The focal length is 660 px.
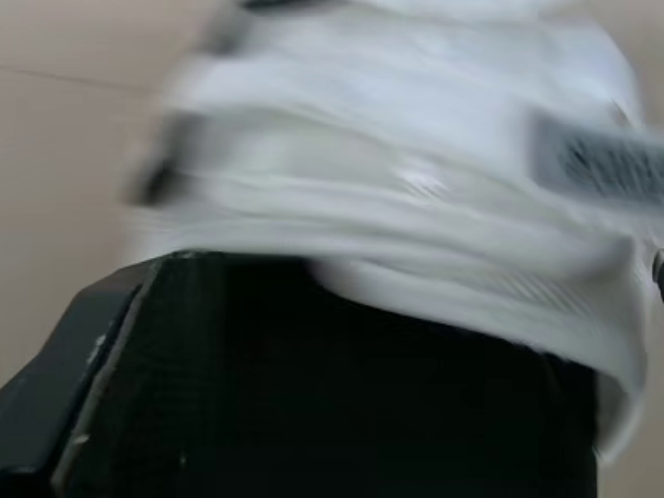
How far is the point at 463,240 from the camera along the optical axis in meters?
0.089

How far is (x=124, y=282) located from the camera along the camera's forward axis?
0.078 metres

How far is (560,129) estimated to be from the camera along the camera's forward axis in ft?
0.307

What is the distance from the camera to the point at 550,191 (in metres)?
0.090

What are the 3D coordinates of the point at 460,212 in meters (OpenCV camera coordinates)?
(0.018, -0.005, 0.090)

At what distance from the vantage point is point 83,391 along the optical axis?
2.48 inches

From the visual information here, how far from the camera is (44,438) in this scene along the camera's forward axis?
0.059 metres

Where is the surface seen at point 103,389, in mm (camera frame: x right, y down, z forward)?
(-21, 13, 64)

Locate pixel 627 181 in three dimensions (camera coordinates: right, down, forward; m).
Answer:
(0.042, -0.009, 0.090)

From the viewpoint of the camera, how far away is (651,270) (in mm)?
89

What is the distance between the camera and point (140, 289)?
0.075 m

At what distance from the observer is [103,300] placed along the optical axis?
74 mm
